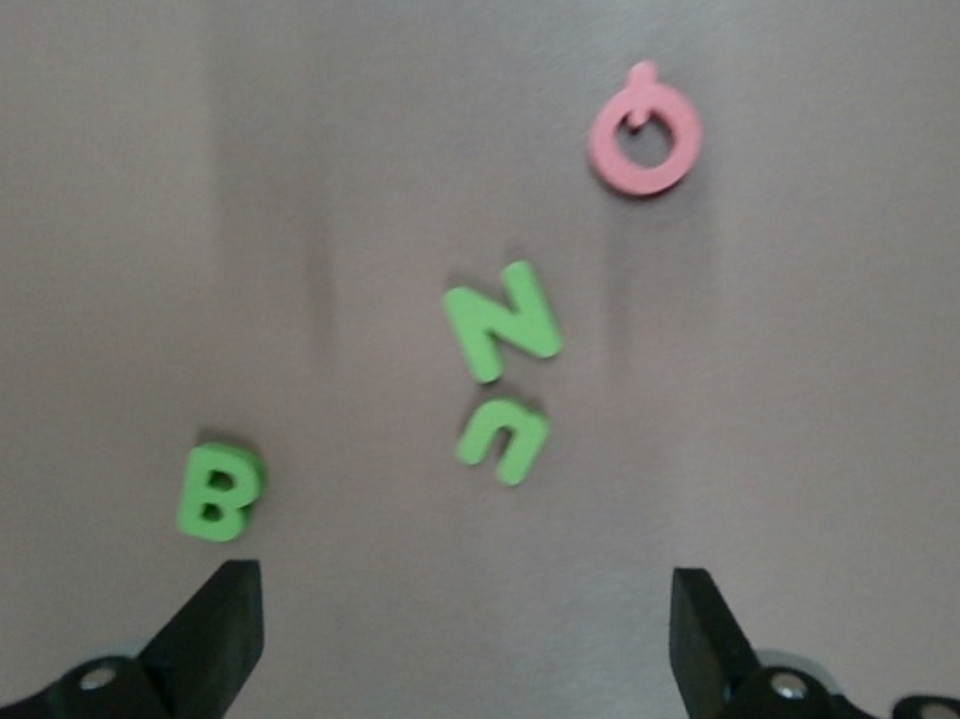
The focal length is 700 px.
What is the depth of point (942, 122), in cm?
21.3
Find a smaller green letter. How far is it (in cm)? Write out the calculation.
Location: (225, 474)
Opposite edges: (212, 541), (230, 447)
Apparent span = √((230 - 212)² + (541 - 447)²) = 96 px
Real span ≈ 3.3 cm
Depth = focal length · real span / apparent span = 700 · 3.3 / 96 = 24.1 cm
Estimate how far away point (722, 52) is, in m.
0.215
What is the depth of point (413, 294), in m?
0.230
